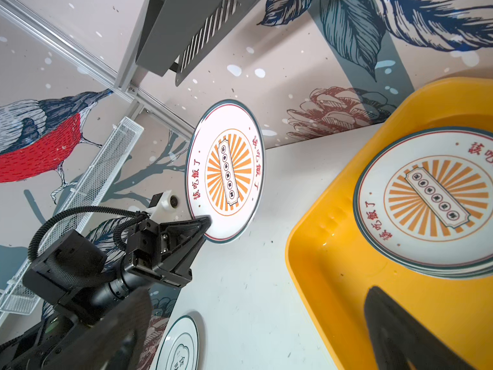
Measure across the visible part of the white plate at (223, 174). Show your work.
Actual size ~ 18.0 cm
Edge pixels: (213, 241), (236, 101)
Size in pixels = sqrt((236 - 213)**2 + (241 - 101)**2) = 142 px
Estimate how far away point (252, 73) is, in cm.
47.6
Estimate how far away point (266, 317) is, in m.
0.414
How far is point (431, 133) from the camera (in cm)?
30.2
